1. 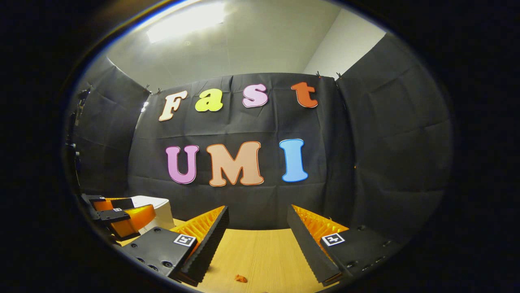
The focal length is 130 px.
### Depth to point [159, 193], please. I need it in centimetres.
~76.9 cm.

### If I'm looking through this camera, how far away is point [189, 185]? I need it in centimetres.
~80.2 cm.

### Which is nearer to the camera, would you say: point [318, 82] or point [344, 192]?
Point [344, 192].

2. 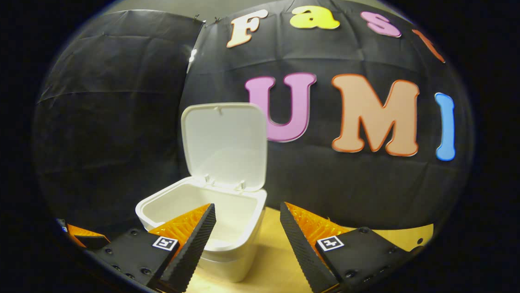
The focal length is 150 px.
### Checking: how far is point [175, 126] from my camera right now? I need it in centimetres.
~88.7 cm.

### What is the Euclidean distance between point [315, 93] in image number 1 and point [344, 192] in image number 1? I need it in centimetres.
~84.4 cm.

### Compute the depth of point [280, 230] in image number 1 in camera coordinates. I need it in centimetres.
~70.9 cm.

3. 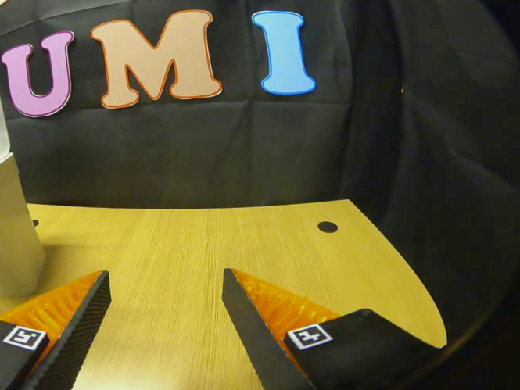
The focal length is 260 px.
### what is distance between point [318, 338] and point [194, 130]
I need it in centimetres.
~66.6 cm.

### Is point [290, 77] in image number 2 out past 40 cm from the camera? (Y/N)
Y.

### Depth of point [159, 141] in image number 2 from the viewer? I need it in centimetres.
~80.9 cm.

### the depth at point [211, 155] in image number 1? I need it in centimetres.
~81.8 cm.

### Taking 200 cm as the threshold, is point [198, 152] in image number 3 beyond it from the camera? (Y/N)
N.

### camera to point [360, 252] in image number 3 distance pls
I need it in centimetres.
~54.8 cm.

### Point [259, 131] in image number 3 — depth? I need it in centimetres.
~69.2 cm.

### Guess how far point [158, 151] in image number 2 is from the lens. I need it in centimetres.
~80.6 cm.

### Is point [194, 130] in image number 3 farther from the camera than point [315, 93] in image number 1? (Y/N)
N.

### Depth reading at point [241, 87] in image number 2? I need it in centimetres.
~65.8 cm.

